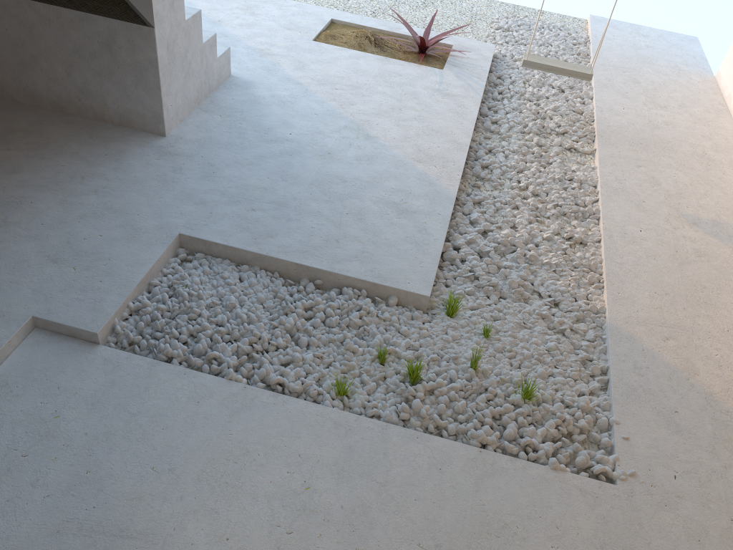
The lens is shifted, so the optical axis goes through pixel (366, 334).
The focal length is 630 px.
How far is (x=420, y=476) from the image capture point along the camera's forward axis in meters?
2.22

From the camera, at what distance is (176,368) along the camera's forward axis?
2.42 metres

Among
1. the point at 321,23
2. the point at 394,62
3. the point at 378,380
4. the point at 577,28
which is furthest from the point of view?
the point at 577,28

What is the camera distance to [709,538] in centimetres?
219

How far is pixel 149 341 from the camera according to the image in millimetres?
2497

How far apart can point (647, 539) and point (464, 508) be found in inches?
24.8

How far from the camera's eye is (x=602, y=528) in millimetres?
2159

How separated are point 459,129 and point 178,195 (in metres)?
1.88

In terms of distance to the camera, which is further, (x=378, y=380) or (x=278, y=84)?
(x=278, y=84)

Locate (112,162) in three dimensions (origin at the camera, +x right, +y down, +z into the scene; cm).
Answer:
(-132, -89, 327)

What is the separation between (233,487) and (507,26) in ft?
17.4

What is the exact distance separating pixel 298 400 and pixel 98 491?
0.75 metres

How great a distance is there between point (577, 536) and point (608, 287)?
57.0 inches

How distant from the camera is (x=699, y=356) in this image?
2.86 meters

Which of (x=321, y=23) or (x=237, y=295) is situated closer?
(x=237, y=295)

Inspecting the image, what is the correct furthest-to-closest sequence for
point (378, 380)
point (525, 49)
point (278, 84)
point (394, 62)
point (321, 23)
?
1. point (525, 49)
2. point (321, 23)
3. point (394, 62)
4. point (278, 84)
5. point (378, 380)

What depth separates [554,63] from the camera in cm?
416

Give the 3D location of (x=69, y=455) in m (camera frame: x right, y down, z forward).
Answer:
(-0.99, 0.40, 2.10)

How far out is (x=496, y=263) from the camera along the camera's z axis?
125 inches

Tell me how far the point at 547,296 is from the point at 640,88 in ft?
9.86

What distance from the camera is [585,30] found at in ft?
20.1

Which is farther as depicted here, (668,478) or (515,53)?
(515,53)

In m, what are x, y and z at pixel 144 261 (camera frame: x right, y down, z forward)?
(-0.97, -0.32, 2.75)
